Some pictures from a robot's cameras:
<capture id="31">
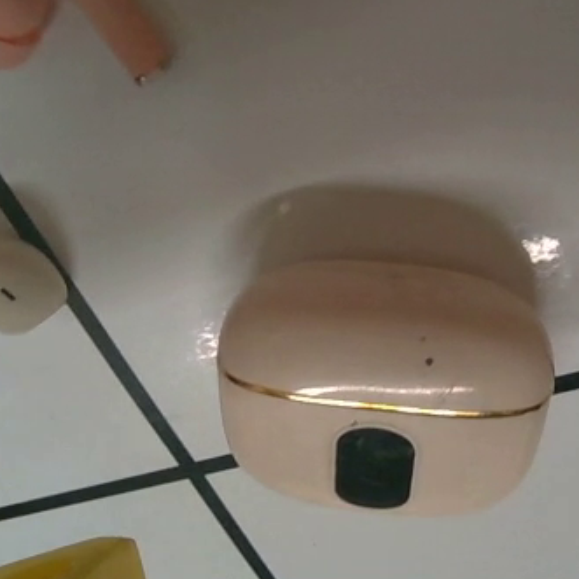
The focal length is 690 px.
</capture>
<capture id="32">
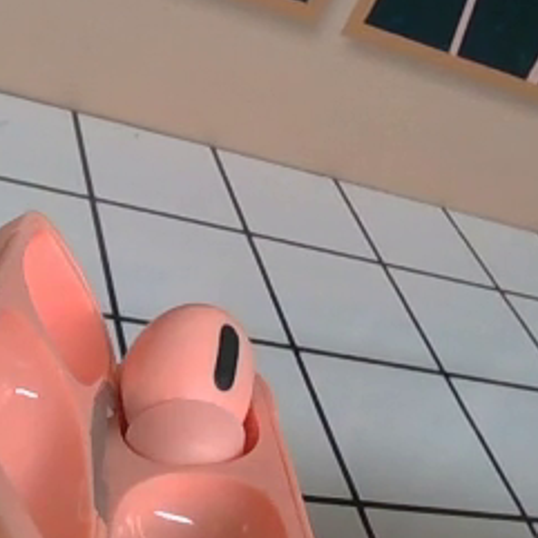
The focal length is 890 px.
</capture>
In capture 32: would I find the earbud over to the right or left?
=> left
